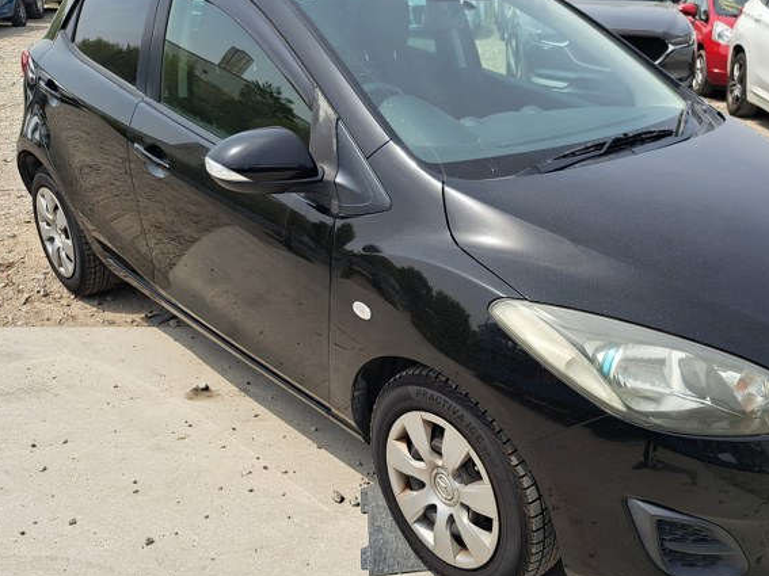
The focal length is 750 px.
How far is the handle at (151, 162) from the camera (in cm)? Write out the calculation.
Endpoints: (132, 144), (170, 171)
Physical size: about 14.7 cm
Size in pixels = sqrt((170 - 132)^2 + (171 - 144)^2) = 47 px
Distance = focal length * physical size / size in pixels = 750 * 14.7 / 47 = 234.6 cm
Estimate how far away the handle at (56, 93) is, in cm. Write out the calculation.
Endpoints: (39, 78), (76, 107)
Physical size: about 17.6 cm
Size in pixels = sqrt((76 - 39)^2 + (107 - 78)^2) = 47 px
Distance = focal length * physical size / size in pixels = 750 * 17.6 / 47 = 280.9 cm
